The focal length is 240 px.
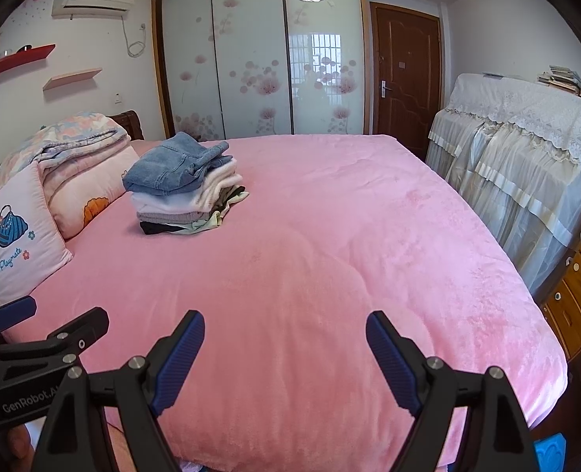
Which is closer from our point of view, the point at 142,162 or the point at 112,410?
the point at 112,410

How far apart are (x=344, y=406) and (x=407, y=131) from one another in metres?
3.155

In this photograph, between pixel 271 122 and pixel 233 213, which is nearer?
pixel 233 213

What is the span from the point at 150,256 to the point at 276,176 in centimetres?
58.0

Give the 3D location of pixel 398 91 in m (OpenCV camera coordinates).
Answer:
(1.317, -1.770, 2.326)

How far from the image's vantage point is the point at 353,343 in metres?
0.339

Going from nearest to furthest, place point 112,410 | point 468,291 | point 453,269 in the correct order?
point 112,410
point 468,291
point 453,269

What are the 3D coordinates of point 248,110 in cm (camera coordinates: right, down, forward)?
(-41.4, -125.9, 214.5)

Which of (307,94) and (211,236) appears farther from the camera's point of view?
(307,94)

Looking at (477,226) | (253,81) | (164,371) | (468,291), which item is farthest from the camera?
(253,81)

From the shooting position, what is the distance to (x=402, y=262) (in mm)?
486

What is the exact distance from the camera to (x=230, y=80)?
1.971 metres

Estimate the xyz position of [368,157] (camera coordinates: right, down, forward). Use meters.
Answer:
(0.386, -0.390, 1.109)

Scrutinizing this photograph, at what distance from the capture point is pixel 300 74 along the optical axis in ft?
6.200

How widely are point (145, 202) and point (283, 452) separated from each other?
693 millimetres

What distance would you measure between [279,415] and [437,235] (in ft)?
1.834

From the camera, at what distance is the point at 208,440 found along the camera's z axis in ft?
0.743

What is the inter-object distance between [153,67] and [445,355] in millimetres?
3019

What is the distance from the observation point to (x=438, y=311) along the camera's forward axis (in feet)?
1.223

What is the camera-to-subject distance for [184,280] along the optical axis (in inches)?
19.13

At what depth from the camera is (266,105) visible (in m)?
2.101

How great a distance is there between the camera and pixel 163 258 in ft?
1.824

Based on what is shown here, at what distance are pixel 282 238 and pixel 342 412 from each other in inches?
16.36
